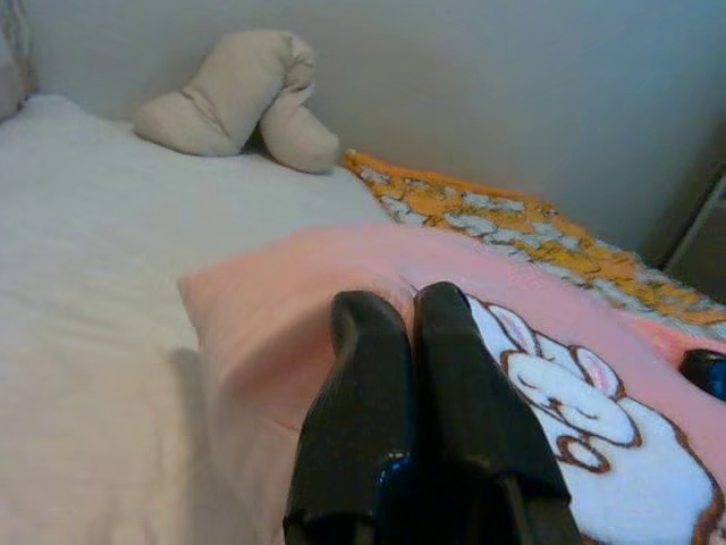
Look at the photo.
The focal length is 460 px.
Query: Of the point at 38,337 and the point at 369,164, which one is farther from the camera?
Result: point at 369,164
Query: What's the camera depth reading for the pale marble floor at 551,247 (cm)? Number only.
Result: No pale marble floor in this image.
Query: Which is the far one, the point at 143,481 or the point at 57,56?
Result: point at 57,56
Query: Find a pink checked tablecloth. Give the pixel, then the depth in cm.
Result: Not in this picture.
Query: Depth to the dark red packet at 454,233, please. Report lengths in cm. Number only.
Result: No dark red packet in view.
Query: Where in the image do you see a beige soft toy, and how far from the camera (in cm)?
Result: 237,95, 103.0 cm
